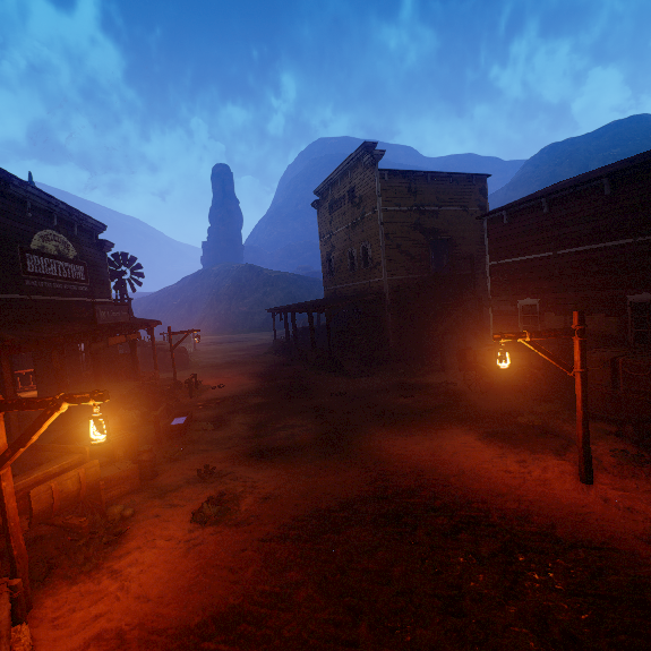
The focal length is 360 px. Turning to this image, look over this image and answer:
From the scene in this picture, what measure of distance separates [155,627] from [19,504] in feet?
10.6

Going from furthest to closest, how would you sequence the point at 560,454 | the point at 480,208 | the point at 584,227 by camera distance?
the point at 480,208 → the point at 584,227 → the point at 560,454

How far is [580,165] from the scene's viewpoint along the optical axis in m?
75.2

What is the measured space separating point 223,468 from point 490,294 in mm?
13183

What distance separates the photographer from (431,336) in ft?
72.7

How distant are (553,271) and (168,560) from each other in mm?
14545

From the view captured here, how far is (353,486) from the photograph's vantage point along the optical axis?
25.7 ft

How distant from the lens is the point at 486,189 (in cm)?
2329

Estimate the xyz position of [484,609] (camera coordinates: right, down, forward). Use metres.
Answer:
(1.99, 3.57, 4.58)

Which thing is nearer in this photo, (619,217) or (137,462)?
(137,462)

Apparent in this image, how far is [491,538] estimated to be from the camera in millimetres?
5848

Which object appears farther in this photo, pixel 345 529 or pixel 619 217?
pixel 619 217

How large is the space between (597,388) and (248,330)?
54177mm

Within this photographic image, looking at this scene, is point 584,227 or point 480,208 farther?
point 480,208

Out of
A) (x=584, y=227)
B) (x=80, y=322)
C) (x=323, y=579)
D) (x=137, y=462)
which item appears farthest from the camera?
(x=80, y=322)

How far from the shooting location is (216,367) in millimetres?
25850

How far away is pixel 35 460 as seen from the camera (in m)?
7.43

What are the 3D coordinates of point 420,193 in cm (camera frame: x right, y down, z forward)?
(568, -792, 2157)

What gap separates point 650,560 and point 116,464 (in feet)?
33.2

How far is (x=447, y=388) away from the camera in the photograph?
14.8 metres

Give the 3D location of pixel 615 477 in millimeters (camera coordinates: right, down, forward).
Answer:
(5813, 3040, 7281)

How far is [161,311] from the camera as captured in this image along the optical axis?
78.6 m

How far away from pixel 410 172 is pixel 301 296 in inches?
1790
